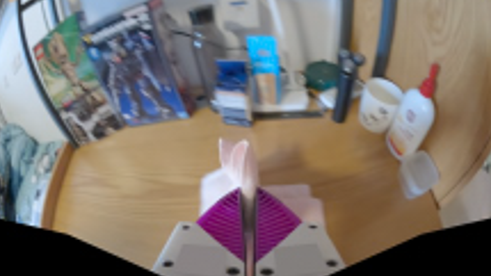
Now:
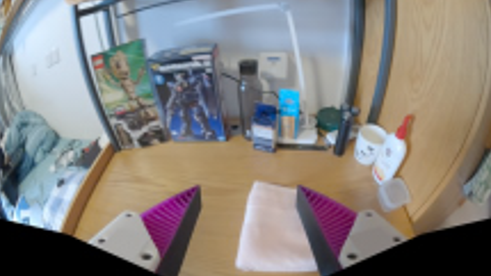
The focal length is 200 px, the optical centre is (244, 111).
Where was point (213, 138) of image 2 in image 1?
[172, 115]
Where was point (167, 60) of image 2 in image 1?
[98, 26]
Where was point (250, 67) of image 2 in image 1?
[202, 13]
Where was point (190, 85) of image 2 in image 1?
[129, 52]
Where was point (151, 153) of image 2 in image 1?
[109, 146]
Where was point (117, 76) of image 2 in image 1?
[57, 62]
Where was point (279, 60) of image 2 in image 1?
[247, 5]
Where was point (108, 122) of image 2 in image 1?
[60, 117]
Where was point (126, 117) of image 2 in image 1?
[74, 108]
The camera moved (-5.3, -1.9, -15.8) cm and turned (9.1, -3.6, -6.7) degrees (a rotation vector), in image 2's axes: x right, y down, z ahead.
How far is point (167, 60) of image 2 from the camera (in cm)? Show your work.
Same point in image 1: (98, 26)
Lens distortion: too large to triangulate
Estimated depth ≈ 49.7 cm
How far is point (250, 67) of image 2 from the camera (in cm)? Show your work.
Same point in image 1: (202, 13)
Lens distortion: too large to triangulate
Estimated depth ≈ 54.2 cm
